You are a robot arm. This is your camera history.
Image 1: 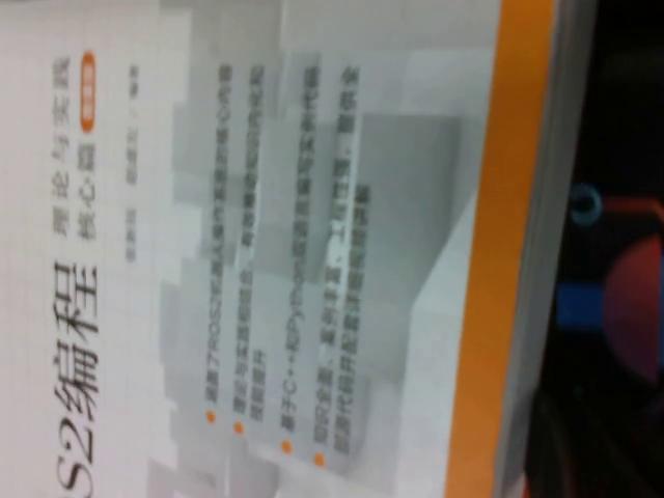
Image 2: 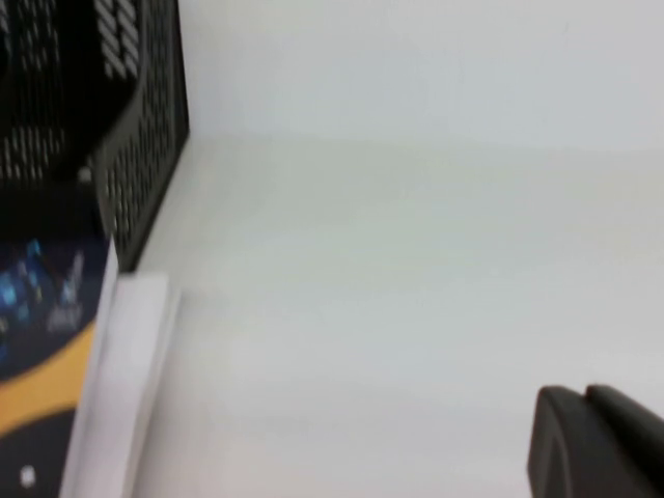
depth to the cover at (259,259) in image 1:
13 cm.
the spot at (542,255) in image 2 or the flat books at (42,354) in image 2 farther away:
The spot at (542,255) in image 2.
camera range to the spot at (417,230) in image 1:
11 cm.
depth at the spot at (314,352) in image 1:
13 cm.
